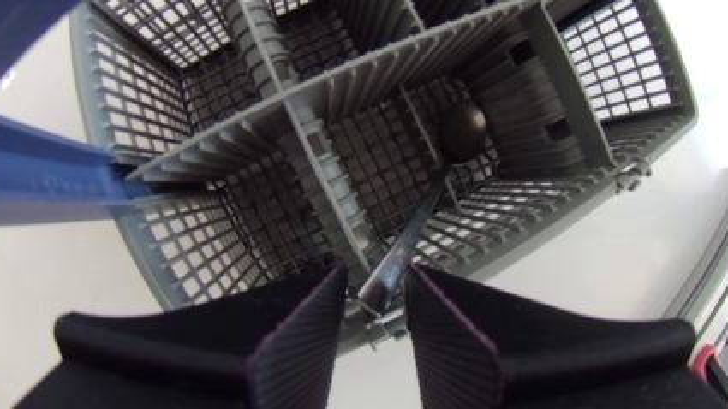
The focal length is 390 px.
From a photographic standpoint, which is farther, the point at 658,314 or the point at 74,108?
the point at 658,314

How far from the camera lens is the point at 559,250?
9.67 inches

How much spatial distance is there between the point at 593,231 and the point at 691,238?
133 millimetres

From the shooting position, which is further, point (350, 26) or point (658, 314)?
point (658, 314)

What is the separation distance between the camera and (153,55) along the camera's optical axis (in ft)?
0.530

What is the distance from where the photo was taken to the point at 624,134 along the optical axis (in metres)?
0.148

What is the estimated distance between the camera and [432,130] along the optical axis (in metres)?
0.218

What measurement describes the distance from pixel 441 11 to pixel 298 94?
113 millimetres

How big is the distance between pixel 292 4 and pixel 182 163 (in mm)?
128

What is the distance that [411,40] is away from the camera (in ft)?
0.360

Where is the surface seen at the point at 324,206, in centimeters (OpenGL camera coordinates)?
(-1.3, -0.1, -12.6)

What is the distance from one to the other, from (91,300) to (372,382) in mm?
199

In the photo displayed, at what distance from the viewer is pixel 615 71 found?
0.528ft

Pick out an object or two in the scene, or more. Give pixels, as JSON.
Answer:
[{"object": "basket", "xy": [355, 113]}]

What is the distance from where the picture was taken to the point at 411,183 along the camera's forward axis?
0.732ft

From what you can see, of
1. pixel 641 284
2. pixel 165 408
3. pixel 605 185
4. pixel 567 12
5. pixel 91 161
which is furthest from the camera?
pixel 641 284

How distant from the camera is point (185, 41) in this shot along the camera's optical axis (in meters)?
0.172

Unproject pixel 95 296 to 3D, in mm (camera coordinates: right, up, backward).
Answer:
(-184, -68, -215)
